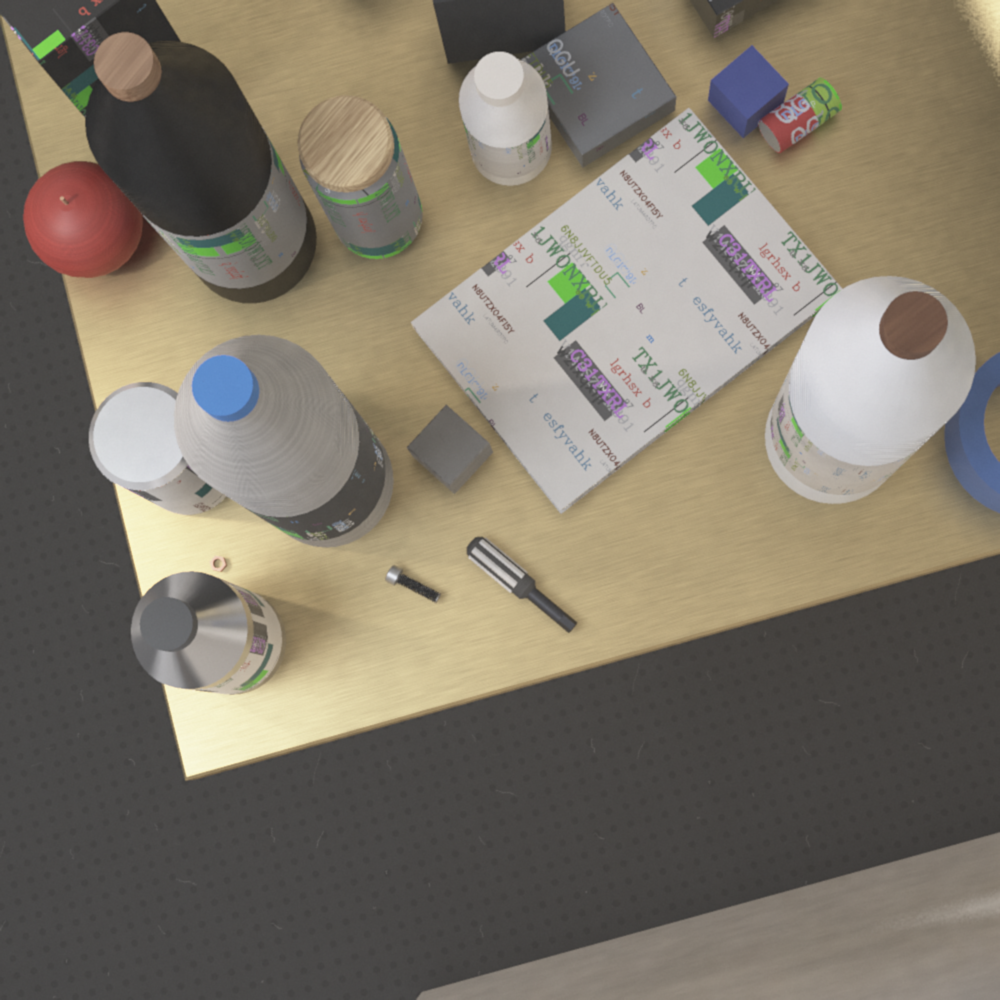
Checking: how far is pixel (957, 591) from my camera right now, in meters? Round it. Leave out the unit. 1.97
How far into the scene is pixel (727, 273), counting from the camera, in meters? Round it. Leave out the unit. 1.12
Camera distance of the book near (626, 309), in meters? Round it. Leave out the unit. 1.12
